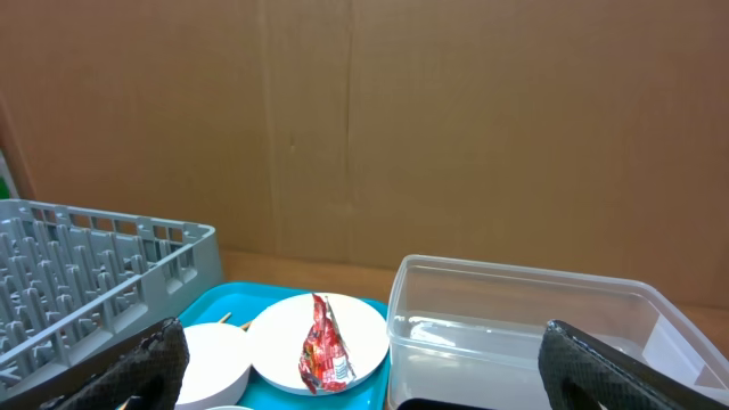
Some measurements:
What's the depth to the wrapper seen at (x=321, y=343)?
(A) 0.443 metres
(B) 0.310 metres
A

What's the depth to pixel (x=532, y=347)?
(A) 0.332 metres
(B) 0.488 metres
B

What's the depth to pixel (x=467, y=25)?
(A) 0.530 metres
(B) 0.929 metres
A

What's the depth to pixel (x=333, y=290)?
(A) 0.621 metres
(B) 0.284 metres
A

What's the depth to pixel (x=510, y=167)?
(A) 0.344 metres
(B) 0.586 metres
B

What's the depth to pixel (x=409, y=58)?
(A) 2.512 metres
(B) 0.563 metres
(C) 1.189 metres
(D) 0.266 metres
B

